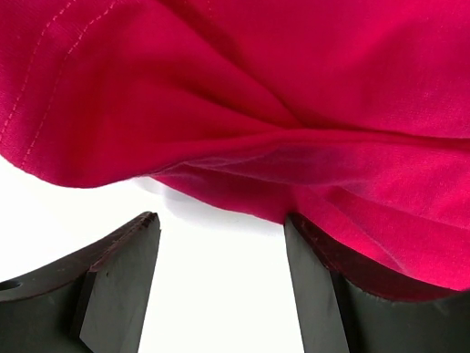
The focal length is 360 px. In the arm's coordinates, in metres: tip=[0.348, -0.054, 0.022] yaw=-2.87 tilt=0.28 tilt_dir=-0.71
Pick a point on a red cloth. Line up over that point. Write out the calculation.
Red cloth: pixel (342, 89)
Going straight down, the gripper lands at: (223, 203)
Gap right in the image ≈ 0.039 m
Gap up in the image ≈ 0.060 m
Image right, in the arm's axes = (cos(yaw), sin(yaw)) = (cos(-2.87), sin(-2.87)) = (-0.963, -0.268)
Image up, in the arm's axes = (-sin(yaw), cos(yaw)) = (0.268, -0.963)
Move = gap right · image right + gap up · image up = 0.039 · (-0.963, -0.268) + 0.060 · (0.268, -0.963) = (-0.021, -0.068) m
Goal = tip + move = (0.348, -0.054) + (-0.021, -0.068) = (0.327, -0.122) m
Length of the move = √((-0.021)² + (-0.068)²) = 0.071 m
Already lined up (within 0.02 m)? 0.071 ≥ 0.02, so no
